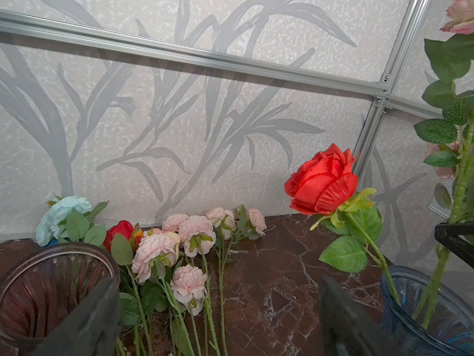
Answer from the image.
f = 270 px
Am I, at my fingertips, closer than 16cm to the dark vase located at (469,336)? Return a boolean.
false

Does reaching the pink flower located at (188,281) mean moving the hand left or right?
Left for the pink flower located at (188,281).

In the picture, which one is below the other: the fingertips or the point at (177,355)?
The point at (177,355) appears below the fingertips in the picture.

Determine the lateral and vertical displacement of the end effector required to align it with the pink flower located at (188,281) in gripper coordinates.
Shift 4.5cm to the left and 31.4cm down.

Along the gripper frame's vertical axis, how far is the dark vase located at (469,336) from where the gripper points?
Go 21.0cm down.

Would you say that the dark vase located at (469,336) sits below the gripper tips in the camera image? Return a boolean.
True.

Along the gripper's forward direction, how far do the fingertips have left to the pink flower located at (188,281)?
The pink flower located at (188,281) is 24.4cm ahead.

